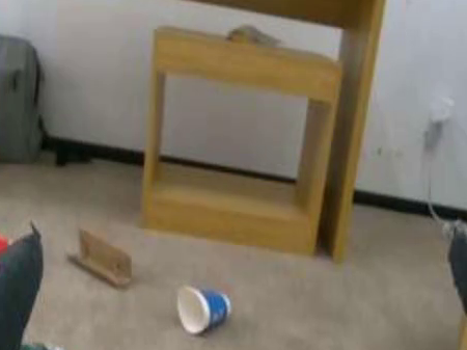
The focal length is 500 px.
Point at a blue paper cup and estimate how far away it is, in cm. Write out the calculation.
Pixel: (204, 308)
Opposite edges: (177, 310), (229, 310)
Size in pixels = 229 − 177 = 52 px
True size ≈ 12.5 cm
Distance = focal length × true size ÷ size in pixels = 500 × 12.5 ÷ 52 = 120.2 cm
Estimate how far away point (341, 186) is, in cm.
160.6
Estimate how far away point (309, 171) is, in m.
1.744
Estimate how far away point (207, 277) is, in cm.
142.1
